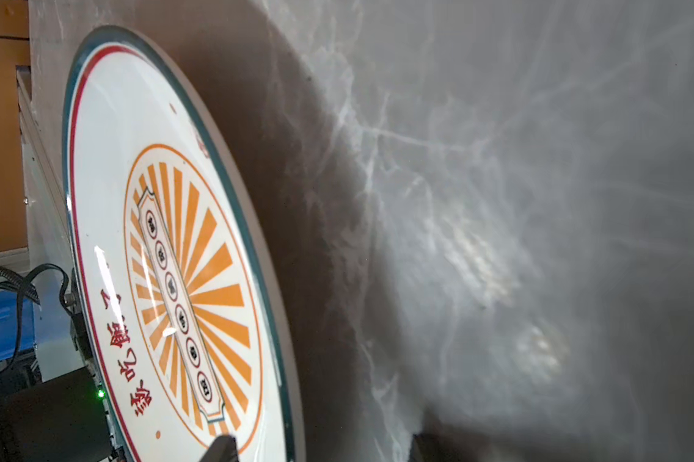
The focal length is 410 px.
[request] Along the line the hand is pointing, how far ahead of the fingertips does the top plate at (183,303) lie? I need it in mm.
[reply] Close to 78 millimeters.
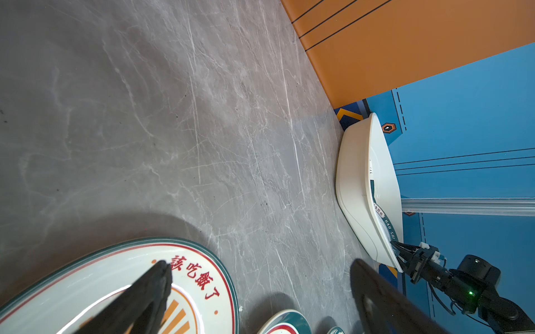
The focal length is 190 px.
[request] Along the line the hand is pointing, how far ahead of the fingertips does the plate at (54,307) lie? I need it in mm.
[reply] Close to 7 millimeters.
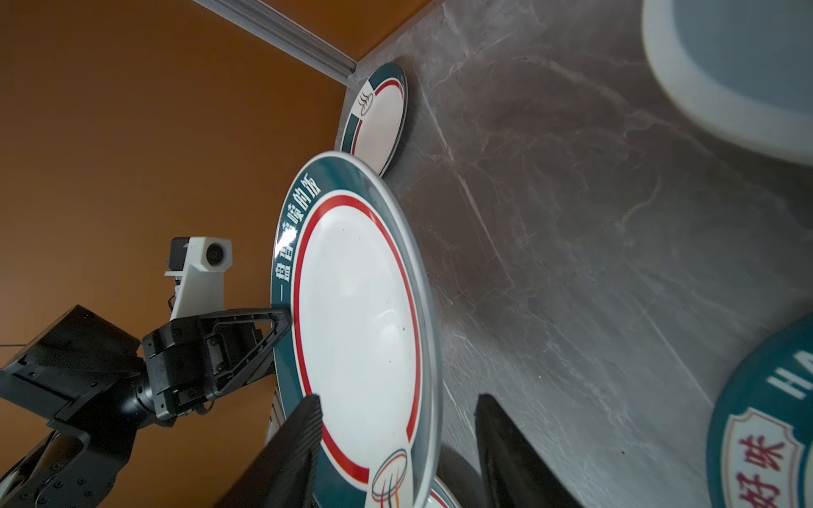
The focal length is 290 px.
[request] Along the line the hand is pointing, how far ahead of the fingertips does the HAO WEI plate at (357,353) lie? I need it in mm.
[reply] Close to 67 millimeters.
